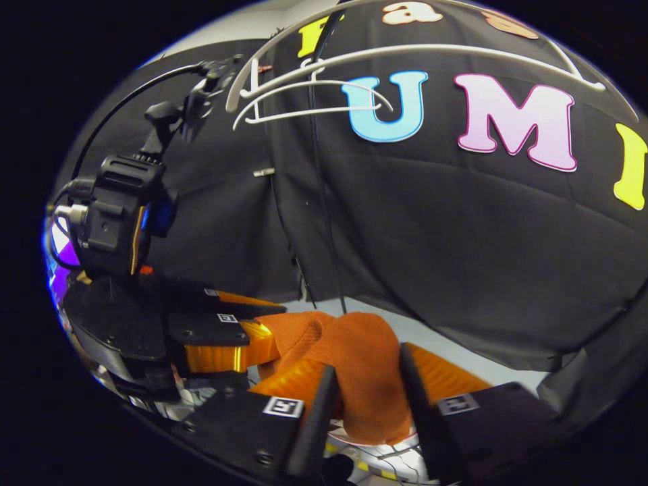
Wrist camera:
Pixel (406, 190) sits 24.7in from the camera.
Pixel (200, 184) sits 35.5in from the camera.
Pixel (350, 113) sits 24.4in from the camera.
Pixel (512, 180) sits 14.4in from the camera.
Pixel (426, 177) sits 21.9in from the camera.
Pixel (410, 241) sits 27.7in from the camera.
